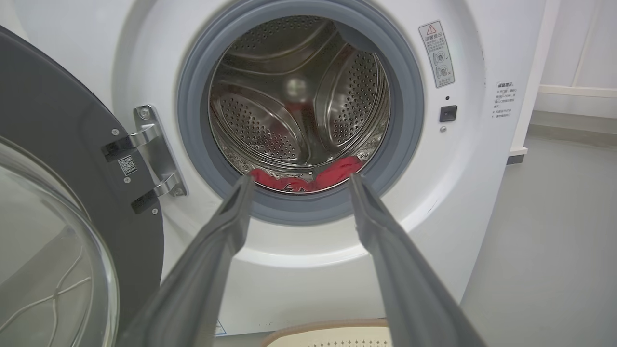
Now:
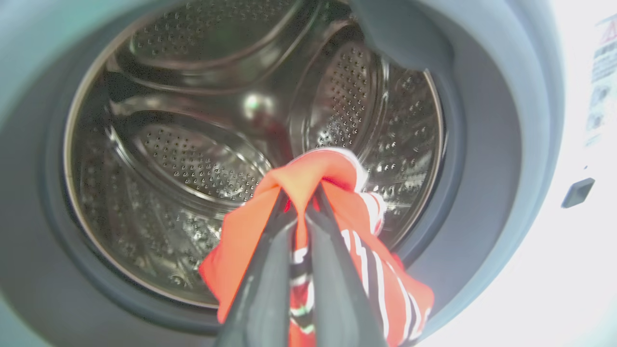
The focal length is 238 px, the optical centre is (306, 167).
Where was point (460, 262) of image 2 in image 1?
[385, 157]
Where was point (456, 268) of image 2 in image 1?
[383, 161]
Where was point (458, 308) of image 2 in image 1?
[382, 181]
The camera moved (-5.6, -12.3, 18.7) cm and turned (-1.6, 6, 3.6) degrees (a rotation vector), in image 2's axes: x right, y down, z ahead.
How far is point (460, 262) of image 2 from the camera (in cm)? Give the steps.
Same point in image 1: (385, 157)
Lens distortion: small
With the camera's turn undone = (385, 157) rotated by (1.6, -6, -3.6) degrees = (357, 147)
Shift in y = 147 - 262 = -115 px
Pixels from centre = 147 - 167 = -20 px
Depth = (focal length · move down - pixels from centre · move ahead) / shift = (238 · (-12.3) - (-20) · 18.7) / (-115) = (-2927.4 - (-374)) / (-115) = -2553.4 / (-115) = 22.2 cm
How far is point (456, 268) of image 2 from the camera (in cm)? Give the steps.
Same point in image 1: (383, 161)
Lens distortion: small
With the camera's turn undone = (383, 161) rotated by (1.6, -6, -3.6) degrees = (356, 151)
Shift in y = 151 - 268 = -117 px
Pixels from centre = 151 - 167 = -16 px
Depth = (focal length · move down - pixels from centre · move ahead) / shift = (238 · (-12.3) - (-16) · 18.7) / (-117) = (-2927.4 - (-299.2)) / (-117) = -2628.2 / (-117) = 22.5 cm
